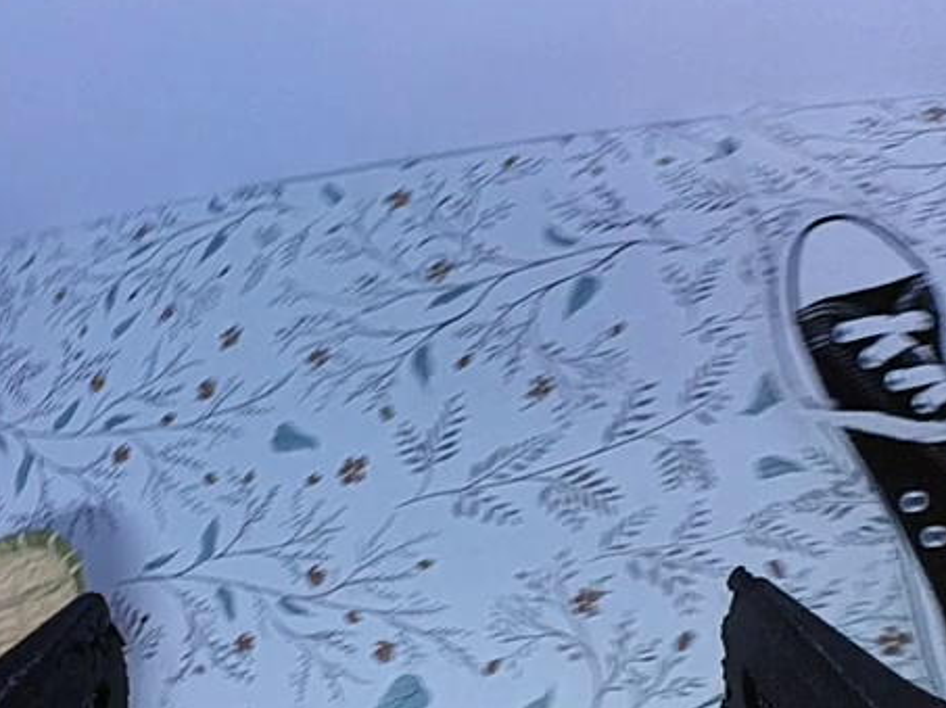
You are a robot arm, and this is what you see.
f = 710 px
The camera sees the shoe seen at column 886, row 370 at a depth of 0.256m.
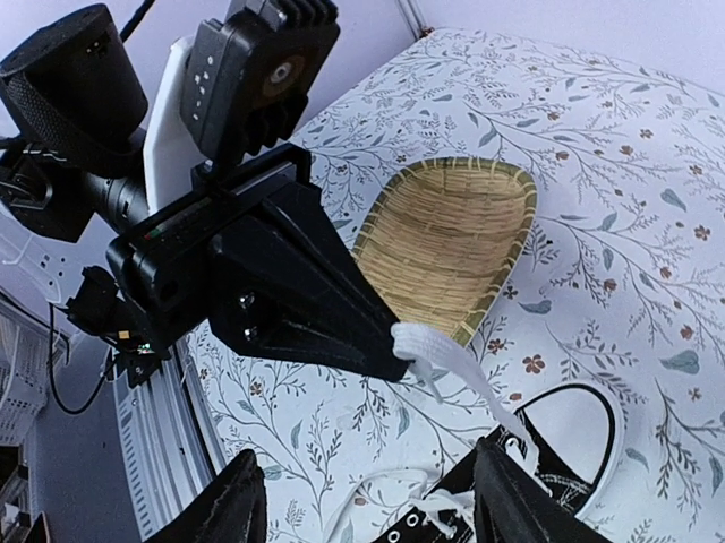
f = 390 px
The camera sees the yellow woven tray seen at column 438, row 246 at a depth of 0.370m.
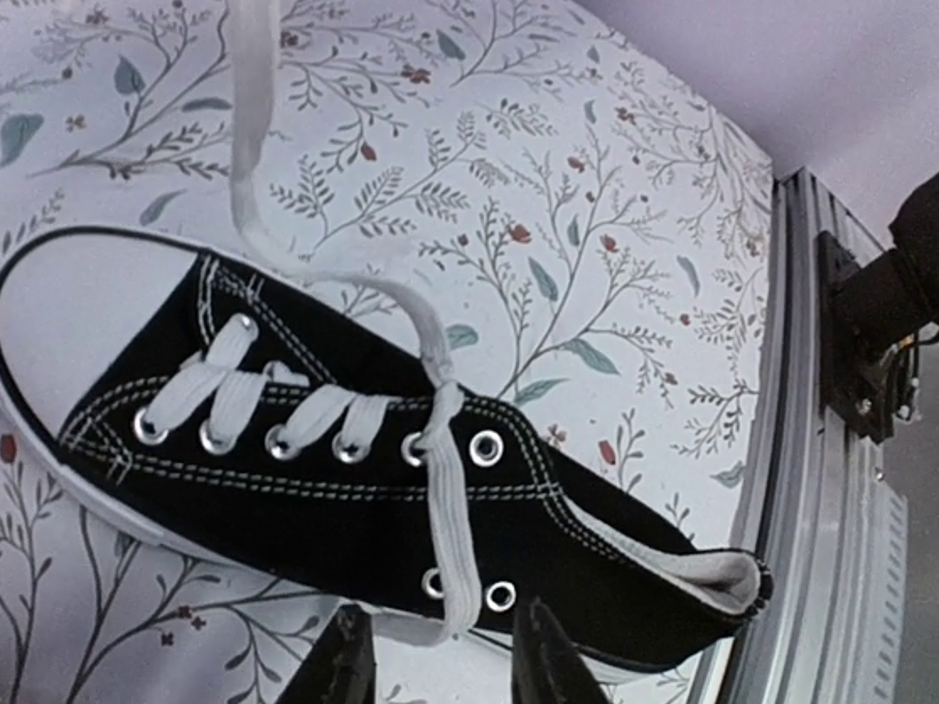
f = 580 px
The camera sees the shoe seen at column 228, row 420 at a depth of 0.130m.
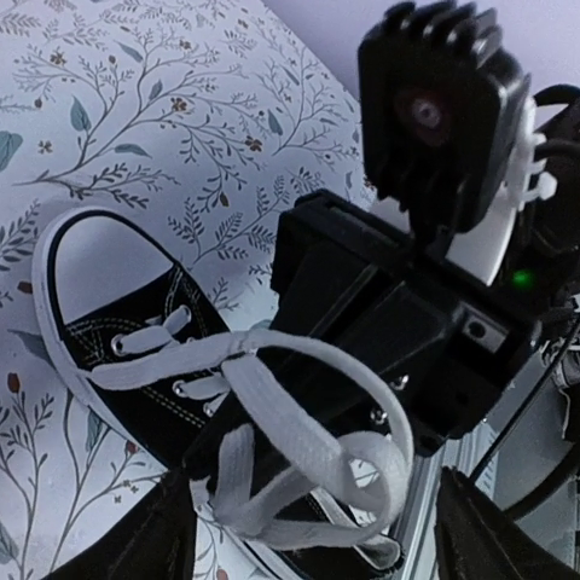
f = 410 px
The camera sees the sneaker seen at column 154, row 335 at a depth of 0.176m.
